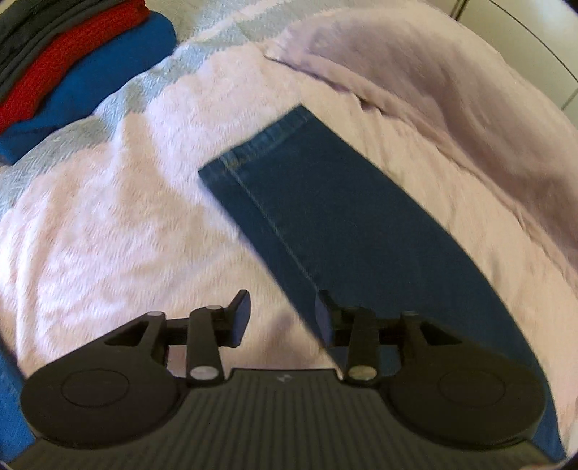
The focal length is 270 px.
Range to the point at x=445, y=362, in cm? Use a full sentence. The estimated depth of the point at x=445, y=362 from the camera is 5.9 centimeters.
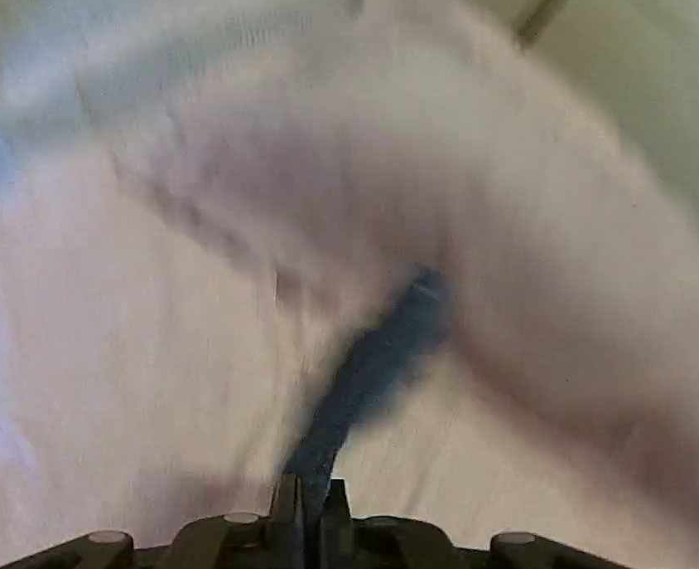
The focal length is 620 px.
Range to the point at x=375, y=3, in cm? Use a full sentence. The estimated depth of the point at x=375, y=3 from the camera is 65.2 centimeters.
